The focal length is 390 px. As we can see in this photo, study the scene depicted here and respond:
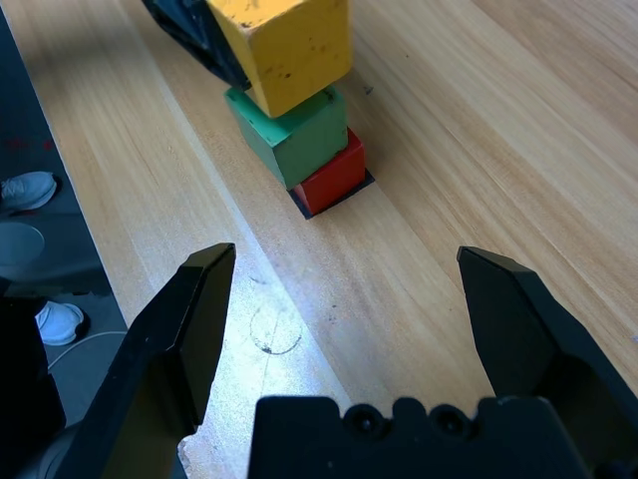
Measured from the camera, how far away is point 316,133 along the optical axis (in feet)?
0.604

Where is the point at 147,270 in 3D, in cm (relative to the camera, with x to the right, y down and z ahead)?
(-10.2, 2.0, 24.1)

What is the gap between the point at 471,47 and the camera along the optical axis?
0.269 metres

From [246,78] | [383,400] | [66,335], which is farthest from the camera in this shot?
[66,335]

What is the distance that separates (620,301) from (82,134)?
35.8cm

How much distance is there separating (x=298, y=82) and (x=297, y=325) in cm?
12.7

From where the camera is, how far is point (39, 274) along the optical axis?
357mm

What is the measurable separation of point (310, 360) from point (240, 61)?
0.147 metres

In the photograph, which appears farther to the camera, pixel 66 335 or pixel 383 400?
pixel 66 335

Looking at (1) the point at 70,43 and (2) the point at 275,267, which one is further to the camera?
(1) the point at 70,43

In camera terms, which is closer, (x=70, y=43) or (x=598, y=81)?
(x=598, y=81)

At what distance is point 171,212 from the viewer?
0.255 meters

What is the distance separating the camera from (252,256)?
23.5 cm

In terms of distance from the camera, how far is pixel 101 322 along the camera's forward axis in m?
0.983

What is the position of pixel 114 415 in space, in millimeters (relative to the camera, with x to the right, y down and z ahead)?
(-34, 30, 67)

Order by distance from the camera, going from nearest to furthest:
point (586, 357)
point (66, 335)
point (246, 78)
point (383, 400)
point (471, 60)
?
point (586, 357), point (246, 78), point (383, 400), point (471, 60), point (66, 335)

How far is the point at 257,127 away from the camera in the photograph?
0.576 feet

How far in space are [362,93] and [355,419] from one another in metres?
0.246

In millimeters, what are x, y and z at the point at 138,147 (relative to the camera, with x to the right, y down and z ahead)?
(-126, -66, 279)

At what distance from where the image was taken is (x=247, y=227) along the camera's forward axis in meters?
0.243

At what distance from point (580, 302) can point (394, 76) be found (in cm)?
18.1

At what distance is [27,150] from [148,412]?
1412mm

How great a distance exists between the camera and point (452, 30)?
0.277 metres
